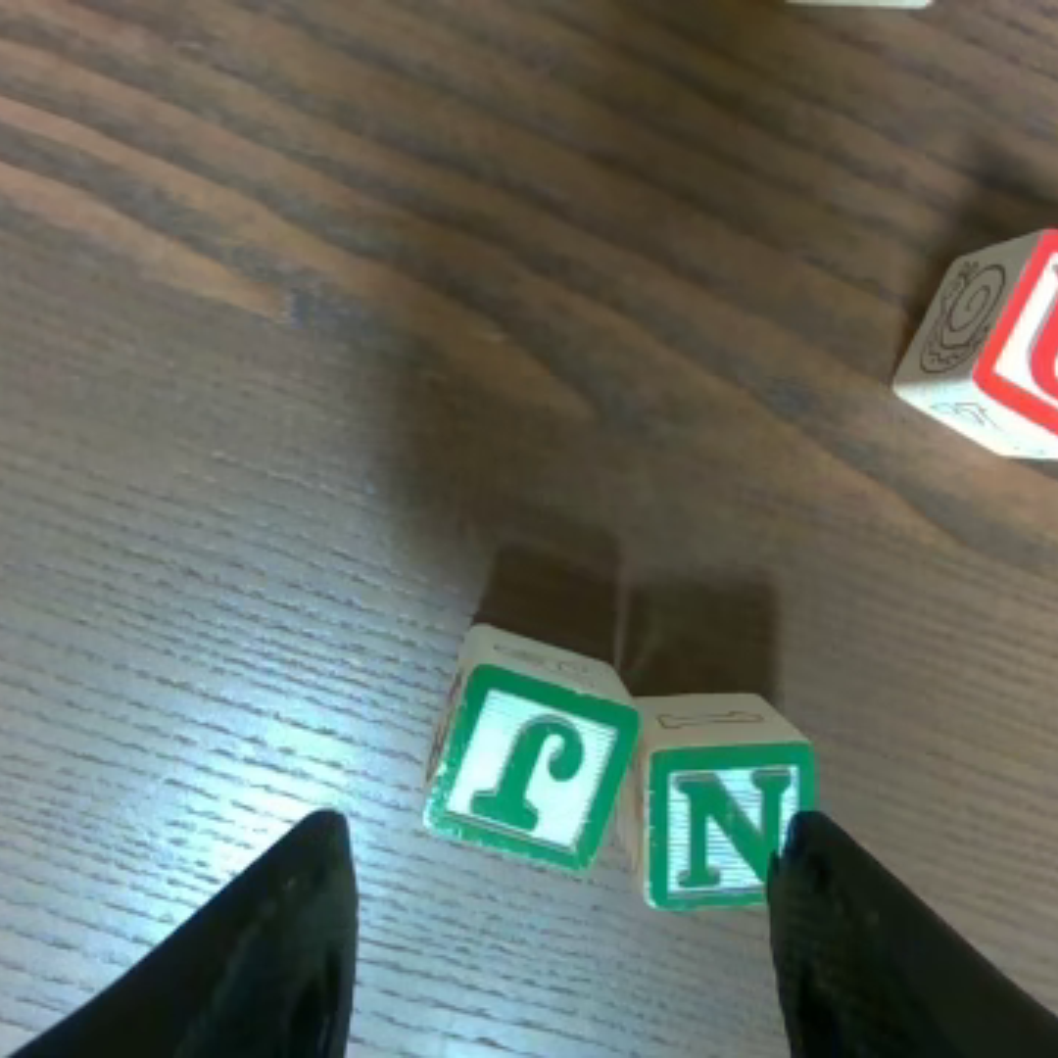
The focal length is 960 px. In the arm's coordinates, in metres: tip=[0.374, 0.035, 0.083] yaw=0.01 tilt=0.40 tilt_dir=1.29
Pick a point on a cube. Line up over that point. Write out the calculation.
Cube: at (533, 745)
Spot straight below the gripper: (503, 709)
Error right in the image ≈ 0.005 m
Error up in the image ≈ -0.006 m
Image right, in the arm's axes = (cos(yaw), sin(yaw)) = (cos(0.01), sin(0.01)) = (1.000, 0.010)
Image up, in the arm's axes = (-sin(yaw), cos(yaw)) = (-0.010, 1.000)
Move = error right × image right + error up × image up = 0.005 × (1.000, 0.010) + (-0.006) × (-0.010, 1.000) = (0.005, -0.006) m
New position = tip + move = (0.374, 0.035) + (0.005, -0.006) = (0.379, 0.029) m
Length of the move = √(0.005² + (-0.006)²) = 0.008 m
Lined up to begin with (within 0.02 m)? 0.008 < 0.02, so yes
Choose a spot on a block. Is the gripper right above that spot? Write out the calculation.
Block: at (1050, 333)
Spot straight below the gripper: (503, 709)
Error right in the image ≈ 0.092 m
Error up in the image ≈ 0.064 m
Image right, in the arm's axes = (cos(yaw), sin(yaw)) = (cos(0.01), sin(0.01)) = (1.000, 0.010)
Image up, in the arm's axes = (-sin(yaw), cos(yaw)) = (-0.010, 1.000)
Move = error right × image right + error up × image up = 0.092 × (1.000, 0.010) + 0.064 × (-0.010, 1.000) = (0.091, 0.065) m
New position = tip + move = (0.374, 0.035) + (0.091, 0.065) = (0.465, 0.100) m
Length of the move = √(0.091² + 0.065²) = 0.112 m
Lined up (within 0.02 m)? 0.112 ≥ 0.02, so no
